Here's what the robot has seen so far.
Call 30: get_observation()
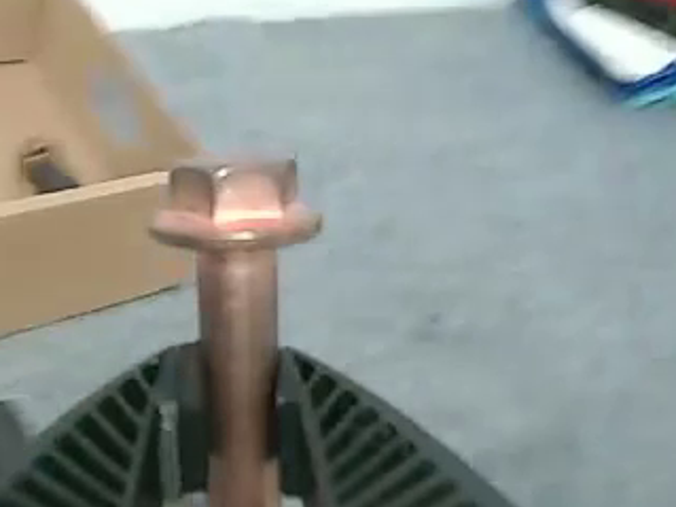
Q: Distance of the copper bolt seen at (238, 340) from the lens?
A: 11.8 centimeters.
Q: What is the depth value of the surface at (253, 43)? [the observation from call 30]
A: 60.2 centimeters.
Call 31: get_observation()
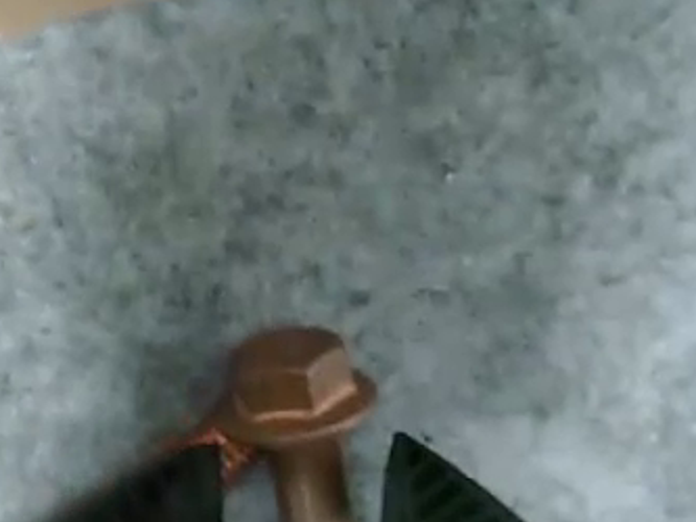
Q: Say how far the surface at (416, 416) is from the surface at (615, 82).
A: 5.2 centimeters.
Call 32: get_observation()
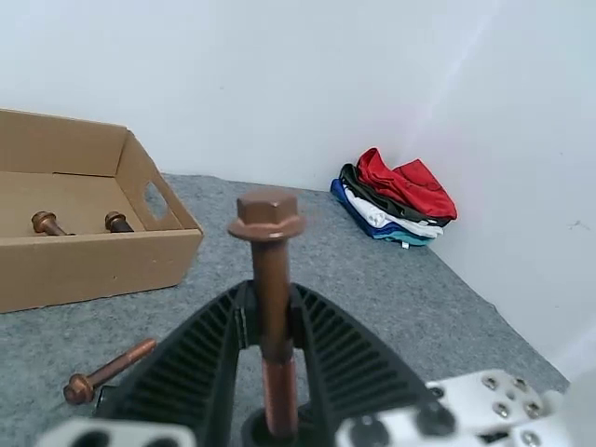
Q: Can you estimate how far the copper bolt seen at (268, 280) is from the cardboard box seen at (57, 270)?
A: 25.1 centimeters.
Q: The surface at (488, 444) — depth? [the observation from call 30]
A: 41.1 centimeters.
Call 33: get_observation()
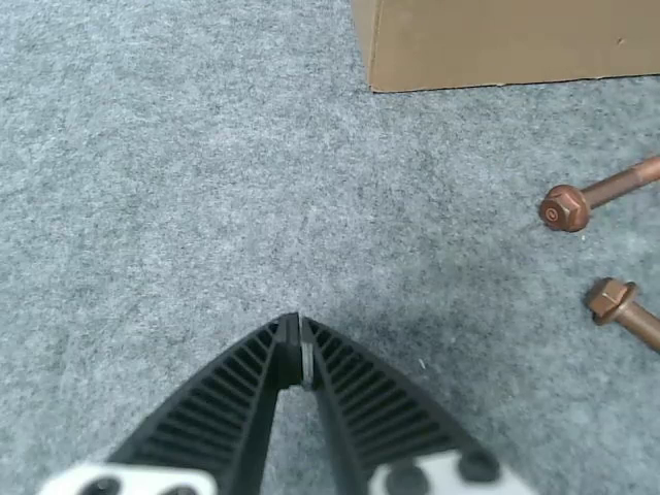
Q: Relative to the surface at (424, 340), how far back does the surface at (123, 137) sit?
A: 4.2 centimeters.
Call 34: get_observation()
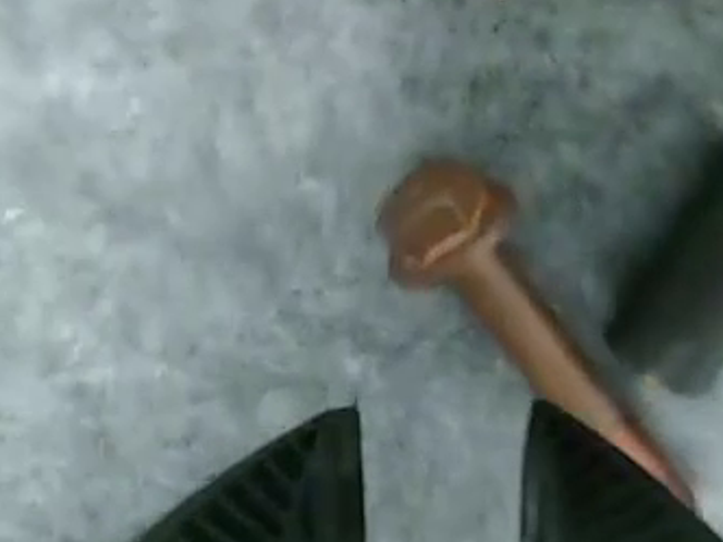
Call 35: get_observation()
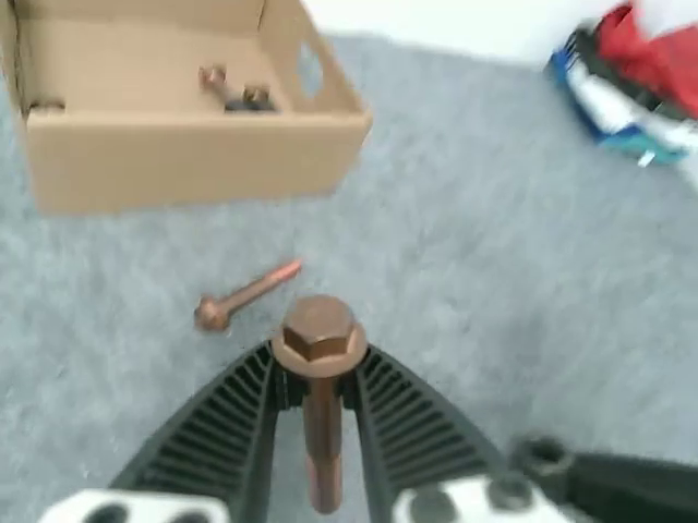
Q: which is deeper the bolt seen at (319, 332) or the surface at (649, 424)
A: The surface at (649, 424).
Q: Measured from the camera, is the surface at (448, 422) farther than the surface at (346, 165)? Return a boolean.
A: False
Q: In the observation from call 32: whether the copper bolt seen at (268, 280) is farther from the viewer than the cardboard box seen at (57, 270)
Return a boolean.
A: False
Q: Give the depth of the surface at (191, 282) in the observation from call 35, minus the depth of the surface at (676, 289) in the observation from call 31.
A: 14.5 centimeters.
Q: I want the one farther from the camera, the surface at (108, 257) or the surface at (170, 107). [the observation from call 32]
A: The surface at (170, 107).
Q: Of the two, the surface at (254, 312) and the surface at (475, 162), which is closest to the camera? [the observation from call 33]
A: The surface at (254, 312).
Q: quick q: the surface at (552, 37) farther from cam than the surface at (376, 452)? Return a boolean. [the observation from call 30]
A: True
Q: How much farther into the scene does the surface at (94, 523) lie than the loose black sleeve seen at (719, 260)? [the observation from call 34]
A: 3.7 centimeters.
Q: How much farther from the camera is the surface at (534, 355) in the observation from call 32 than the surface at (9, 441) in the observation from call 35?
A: 41.6 centimeters.
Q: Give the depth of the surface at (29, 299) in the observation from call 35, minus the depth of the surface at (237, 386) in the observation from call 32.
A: -10.1 centimeters.
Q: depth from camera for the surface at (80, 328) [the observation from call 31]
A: 12.2 centimeters.
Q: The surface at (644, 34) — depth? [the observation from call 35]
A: 58.6 centimeters.
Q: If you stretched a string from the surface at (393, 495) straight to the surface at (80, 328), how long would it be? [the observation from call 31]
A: 4.6 centimeters.
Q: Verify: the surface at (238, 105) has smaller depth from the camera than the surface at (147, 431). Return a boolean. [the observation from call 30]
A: False
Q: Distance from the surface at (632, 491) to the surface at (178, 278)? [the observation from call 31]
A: 7.3 centimeters.
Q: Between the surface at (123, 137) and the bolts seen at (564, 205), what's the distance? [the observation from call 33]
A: 19.7 centimeters.
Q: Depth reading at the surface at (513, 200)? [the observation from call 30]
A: 55.2 centimeters.
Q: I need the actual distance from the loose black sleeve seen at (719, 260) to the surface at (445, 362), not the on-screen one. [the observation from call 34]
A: 4.6 centimeters.
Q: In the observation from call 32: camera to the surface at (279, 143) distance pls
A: 65.4 centimeters.
